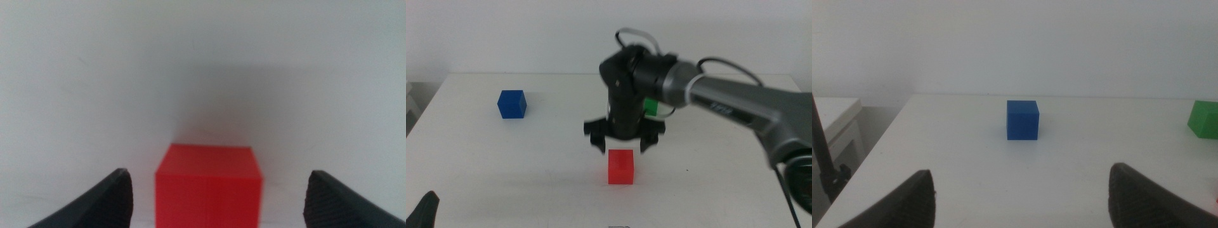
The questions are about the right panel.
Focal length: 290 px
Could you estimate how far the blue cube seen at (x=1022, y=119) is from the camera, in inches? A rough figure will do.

The depth is 18 in.

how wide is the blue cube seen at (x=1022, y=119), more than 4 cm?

yep

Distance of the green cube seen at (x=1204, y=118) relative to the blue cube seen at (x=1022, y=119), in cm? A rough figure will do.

About 31 cm apart.

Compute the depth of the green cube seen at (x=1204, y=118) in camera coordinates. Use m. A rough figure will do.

I'd say 0.49 m.

